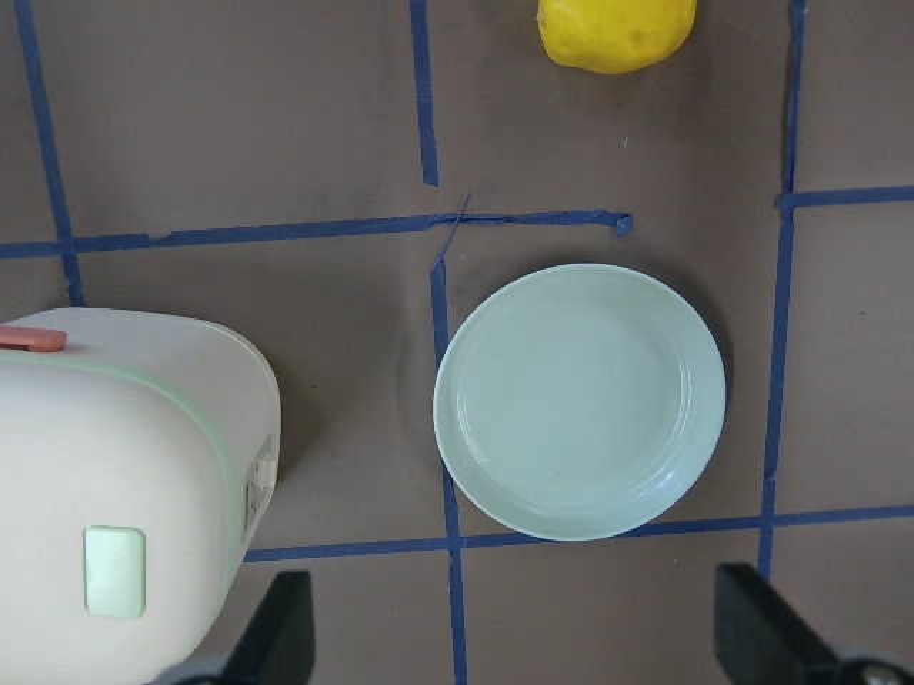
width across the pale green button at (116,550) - 2.6 cm
